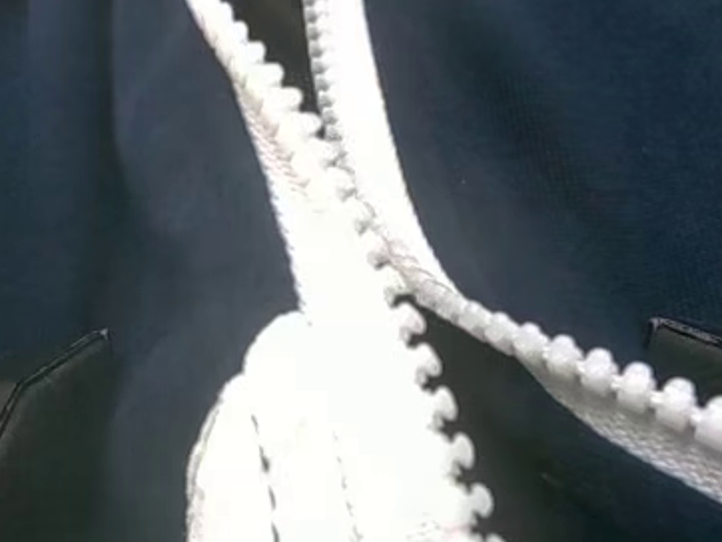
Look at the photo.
Nearer to camera: the point at (30, 297), or the point at (457, 499)?
the point at (457, 499)
What's the distance to the point at (168, 246) from the camera position?
104 millimeters
distance camera the point at (561, 138)
120 millimeters
